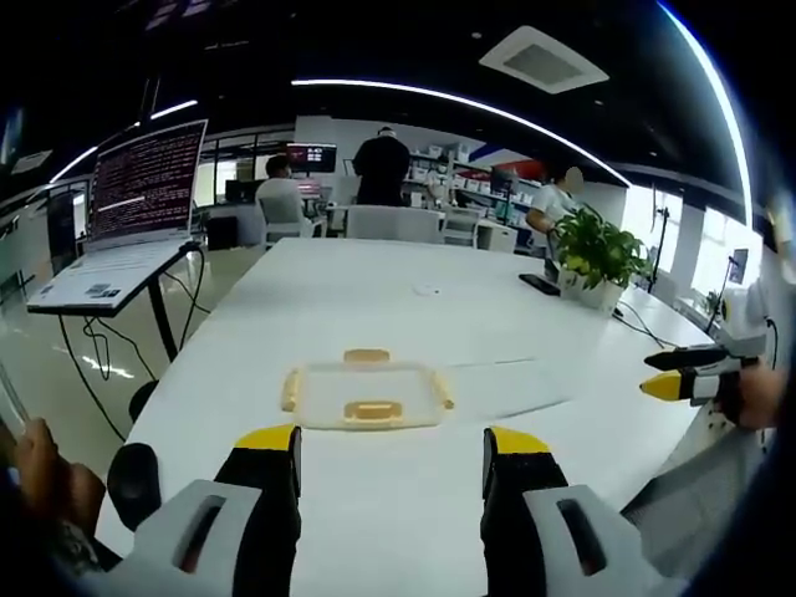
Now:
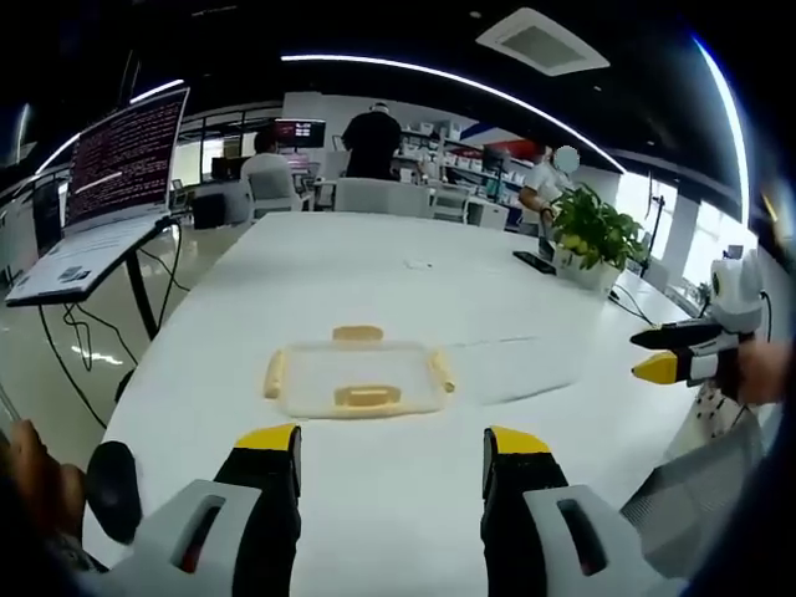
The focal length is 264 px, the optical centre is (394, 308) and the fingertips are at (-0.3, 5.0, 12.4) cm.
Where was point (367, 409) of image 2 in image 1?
[373, 422]
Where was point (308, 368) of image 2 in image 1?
[321, 385]
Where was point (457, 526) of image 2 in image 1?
[455, 533]
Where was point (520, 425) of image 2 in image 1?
[520, 427]
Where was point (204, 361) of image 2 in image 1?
[225, 378]
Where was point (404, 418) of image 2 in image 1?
[407, 431]
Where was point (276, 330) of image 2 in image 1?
[290, 351]
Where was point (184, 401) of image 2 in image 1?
[205, 412]
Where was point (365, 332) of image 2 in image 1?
[373, 355]
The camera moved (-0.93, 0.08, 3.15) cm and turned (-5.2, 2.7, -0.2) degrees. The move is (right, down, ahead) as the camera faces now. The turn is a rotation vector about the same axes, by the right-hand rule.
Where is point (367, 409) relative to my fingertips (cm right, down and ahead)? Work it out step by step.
Same point in image 1: (373, 422)
Lens distortion: too large to triangulate
Estimated depth ≈ 23.1 cm
Right of the camera ≈ -2.5 cm
Down from the camera ≈ 9.4 cm
From the fingertips = (right, down, depth) − fingertips = (-2.5, 9.4, 23.1) − (-0.3, 5.0, 12.4) = (-2.2, 4.4, 10.7) cm
Would the fingertips close on that exact spot? no
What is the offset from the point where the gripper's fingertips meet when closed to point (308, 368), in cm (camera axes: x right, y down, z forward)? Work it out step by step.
Same point in image 1: (321, 385)
Lens distortion: small
Corrected for the turn = (321, 385) rotated by (5.2, -2.7, 0.2) degrees = (309, 360)
Disparity in y = 360 − 368 = -8 px, too small to triangulate
Estimated depth ≈ 28.1 cm
Right of the camera ≈ -9.7 cm
Down from the camera ≈ 6.9 cm
From the fingertips = (right, down, depth) − fingertips = (-9.7, 6.9, 28.1) − (-0.3, 5.0, 12.4) = (-9.4, 1.9, 15.7) cm
Would the fingertips close on that exact spot? no
